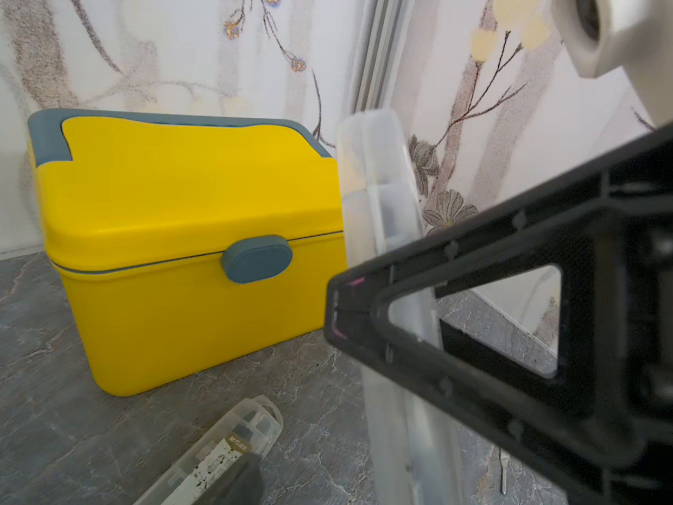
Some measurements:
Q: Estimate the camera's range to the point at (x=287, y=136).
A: That's 14.1 inches.
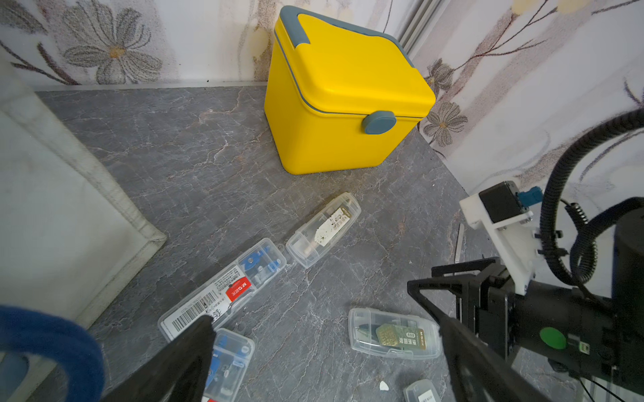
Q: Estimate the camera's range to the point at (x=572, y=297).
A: That's 6.8 inches.
